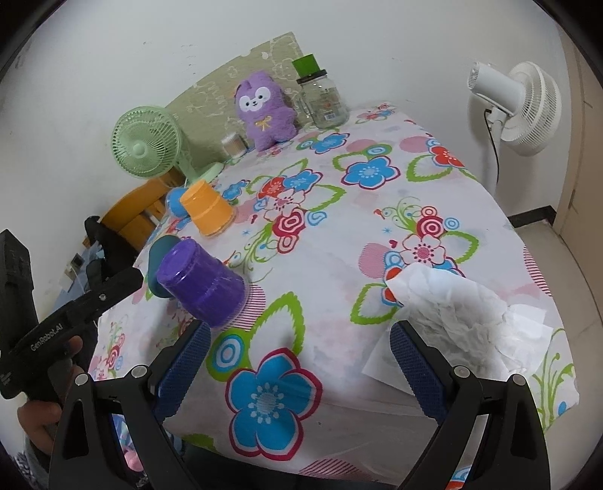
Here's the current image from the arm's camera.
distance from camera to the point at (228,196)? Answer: ~45.7 cm.
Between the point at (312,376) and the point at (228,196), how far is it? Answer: ~40.6 cm.
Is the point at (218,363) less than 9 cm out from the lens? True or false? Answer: False.
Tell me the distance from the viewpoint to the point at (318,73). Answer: ~38.5 cm.
